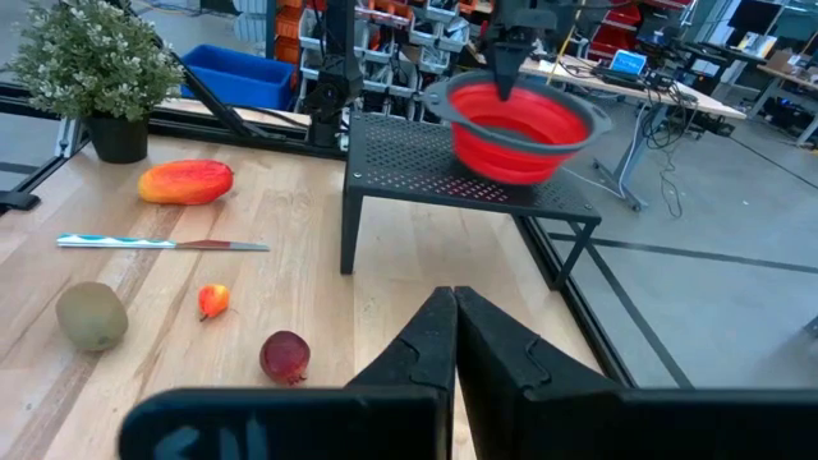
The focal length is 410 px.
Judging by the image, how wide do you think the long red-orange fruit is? 0.060 metres.
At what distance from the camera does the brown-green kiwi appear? 0.362 metres.
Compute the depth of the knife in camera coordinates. 0.469 metres.
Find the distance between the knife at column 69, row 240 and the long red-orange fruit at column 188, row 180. 0.148 metres.
